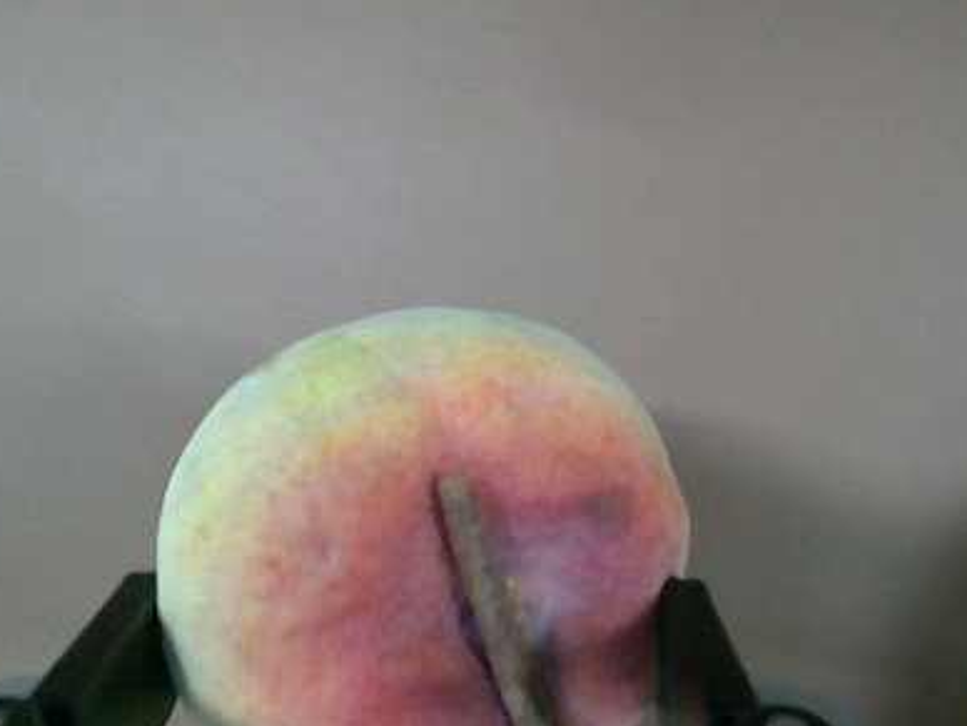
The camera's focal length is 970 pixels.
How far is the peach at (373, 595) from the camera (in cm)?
14.1
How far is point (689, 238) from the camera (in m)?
0.281
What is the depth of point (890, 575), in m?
0.267
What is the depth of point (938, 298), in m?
0.274
